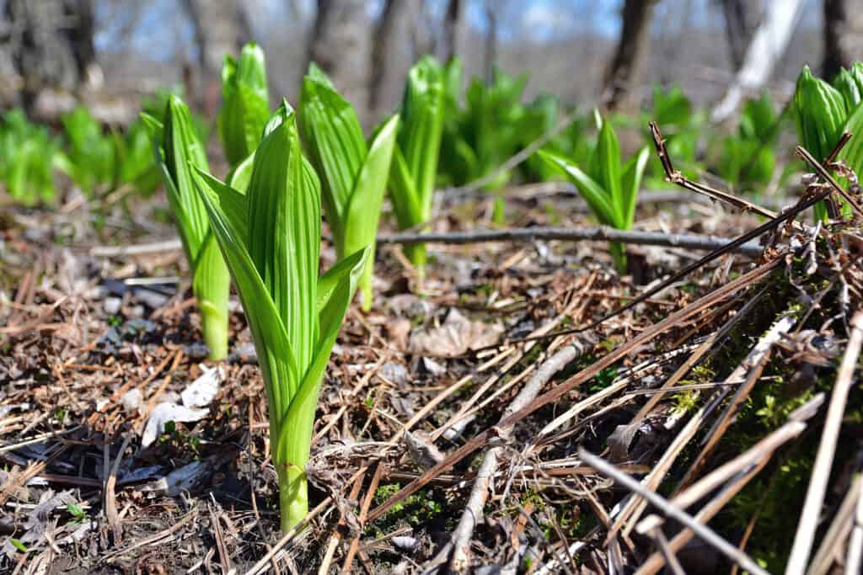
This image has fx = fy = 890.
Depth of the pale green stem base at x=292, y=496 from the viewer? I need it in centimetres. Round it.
Around 46 centimetres.
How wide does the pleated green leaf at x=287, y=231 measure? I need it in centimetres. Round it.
It measures about 3 centimetres.
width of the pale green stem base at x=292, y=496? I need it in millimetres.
Something like 15 millimetres.
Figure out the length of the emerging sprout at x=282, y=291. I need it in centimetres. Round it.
Estimated 20 centimetres.
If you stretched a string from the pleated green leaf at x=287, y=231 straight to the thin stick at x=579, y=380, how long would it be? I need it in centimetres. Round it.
Close to 17 centimetres.
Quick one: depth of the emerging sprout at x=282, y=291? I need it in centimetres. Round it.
That's 44 centimetres.
